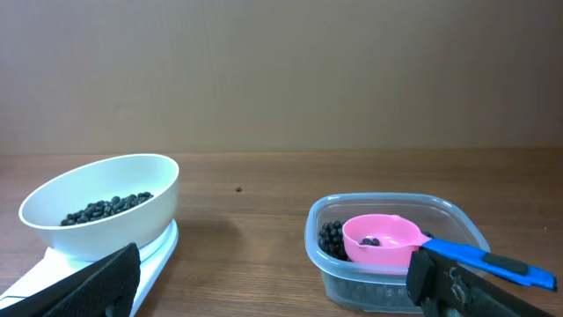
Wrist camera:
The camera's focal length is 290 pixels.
required lateral move for the pink scoop @ 383,238 - Right.
sideways move to the bowl @ 106,198 - Left by 0.25 metres.
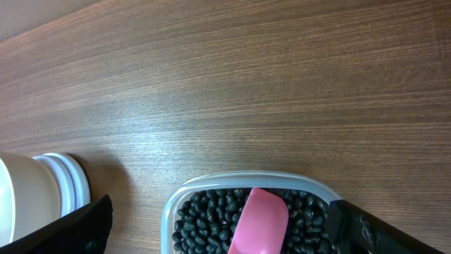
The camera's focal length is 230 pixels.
required lateral move for the beans @ 204,215 - Left.
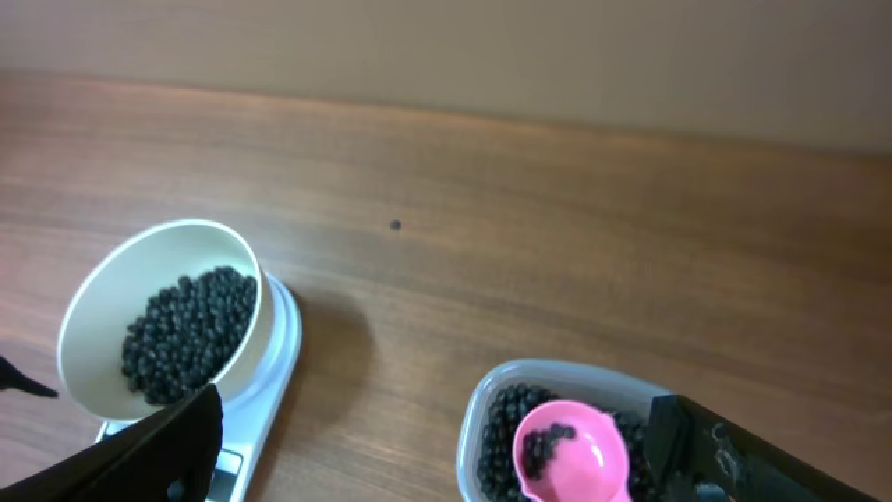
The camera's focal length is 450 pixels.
required lateral move for the pink scoop @ 570,453 - Right.
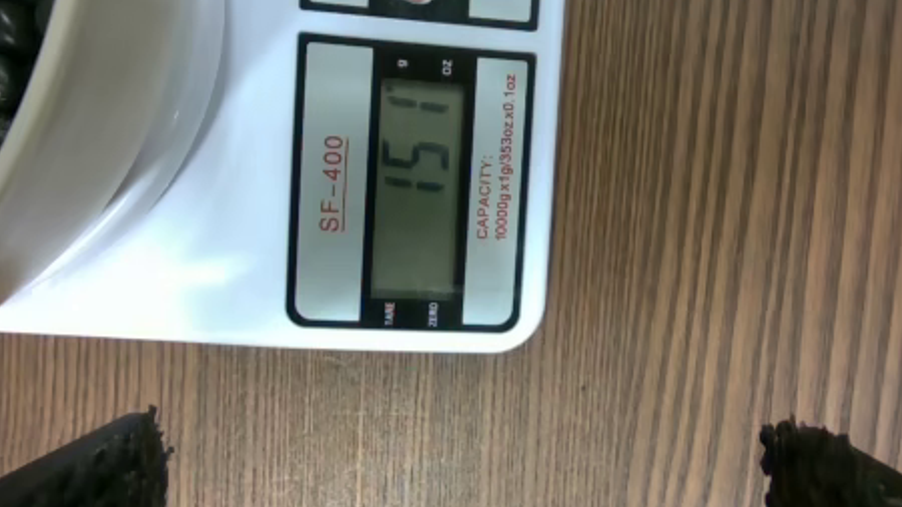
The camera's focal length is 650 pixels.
required lateral move for the bowl @ 99,123 - Left.
